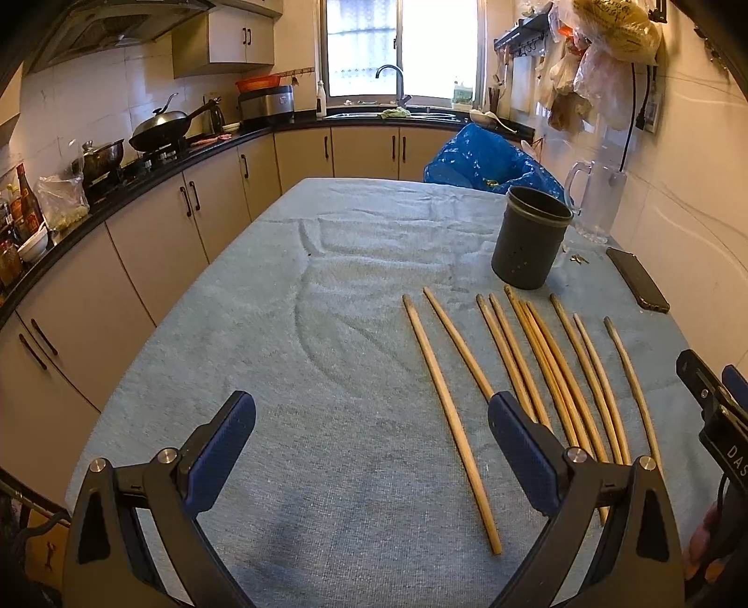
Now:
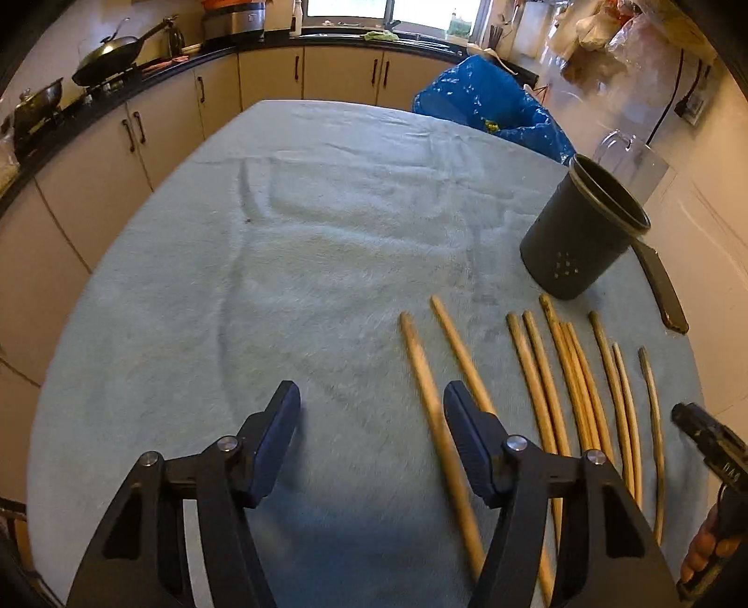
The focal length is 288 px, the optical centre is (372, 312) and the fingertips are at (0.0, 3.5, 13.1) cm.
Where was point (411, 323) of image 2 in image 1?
[410, 300]
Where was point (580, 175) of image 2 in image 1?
[512, 200]
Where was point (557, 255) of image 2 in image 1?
[510, 257]
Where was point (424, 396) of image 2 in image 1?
[417, 336]
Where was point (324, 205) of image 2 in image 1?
[356, 245]
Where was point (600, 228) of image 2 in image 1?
[539, 232]
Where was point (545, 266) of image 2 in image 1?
[505, 268]
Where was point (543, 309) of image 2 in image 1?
[506, 293]
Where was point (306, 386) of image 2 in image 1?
[347, 329]
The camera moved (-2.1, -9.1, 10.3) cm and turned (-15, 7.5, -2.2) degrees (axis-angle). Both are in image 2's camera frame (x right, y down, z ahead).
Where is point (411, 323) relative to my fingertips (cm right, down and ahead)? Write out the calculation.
Same point in image 1: (410, 300)
Lens distortion: small
Corrected for the turn = (410, 300) rotated by (15, -7.5, 2.2) degrees = (375, 223)
Disparity in y = 223 - 323 = -100 px
Pixels from centre = 223 - 312 = -89 px
Depth = (focal length * move down - pixels from centre * move ahead) / disparity = (288 * (-9.1) - (-89) * 10.3) / (-100) = (-2620.8 - (-916.7)) / (-100) = -1704.1 / (-100) = 17.0 cm
Right of the camera = (x - centre x) * depth / focal length = (411 - 372) * 17.0 / 288 = 2.3 cm
Down from the camera = (y - centre y) * depth / focal length = (323 - 312) * 17.0 / 288 = 0.6 cm
Offset = (right, down, depth) - fingertips = (2.3, 0.6, 17.0) - (0.0, 3.5, 13.1) = (2.3, -2.9, 3.9) cm
If I closed now, would that point be between the fingertips? no
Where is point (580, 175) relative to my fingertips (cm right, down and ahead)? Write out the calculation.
Same point in image 1: (512, 200)
Lens distortion: too large to triangulate
Estimated depth ≈ 14.1 cm
Right of the camera ≈ 14.2 cm
Down from the camera ≈ -9.3 cm
Offset = (right, down, depth) - fingertips = (14.2, -9.3, 14.1) - (0.0, 3.5, 13.1) = (14.2, -12.8, 1.0) cm
If I closed now, would that point be between the fingertips? no
